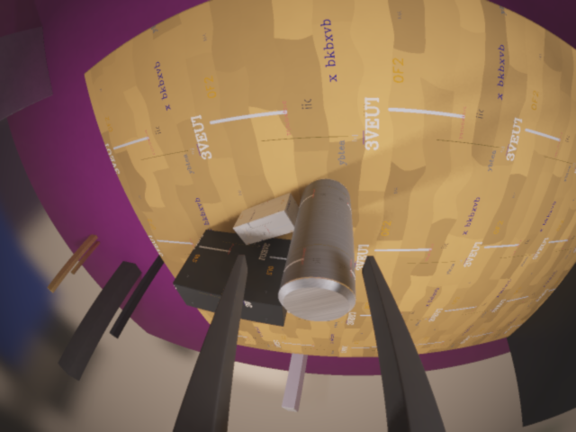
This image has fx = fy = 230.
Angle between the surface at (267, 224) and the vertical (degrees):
90
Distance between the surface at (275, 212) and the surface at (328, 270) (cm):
11
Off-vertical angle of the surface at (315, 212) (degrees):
0
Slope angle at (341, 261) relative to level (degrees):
90
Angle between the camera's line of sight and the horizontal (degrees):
51
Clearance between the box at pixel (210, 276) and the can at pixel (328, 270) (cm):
5
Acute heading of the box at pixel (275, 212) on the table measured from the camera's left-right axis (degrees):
28
